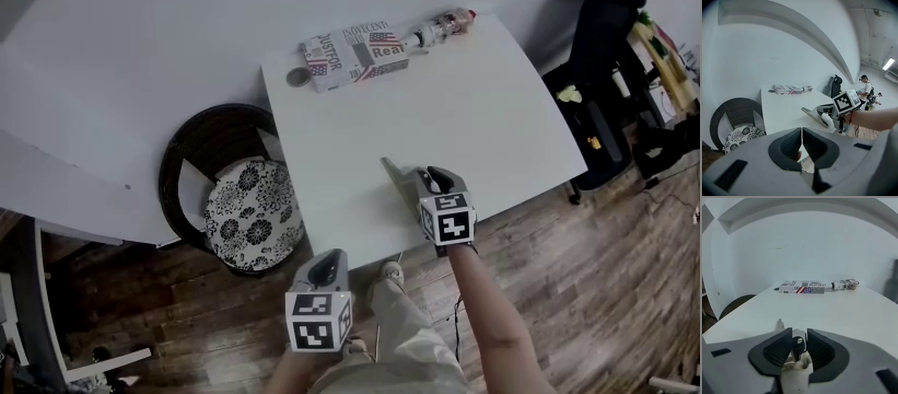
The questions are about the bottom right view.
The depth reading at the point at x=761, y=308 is 26.3 cm.
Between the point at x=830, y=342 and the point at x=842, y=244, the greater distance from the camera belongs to the point at x=842, y=244.
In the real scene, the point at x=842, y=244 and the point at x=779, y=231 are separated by 46.7 cm, point to point.
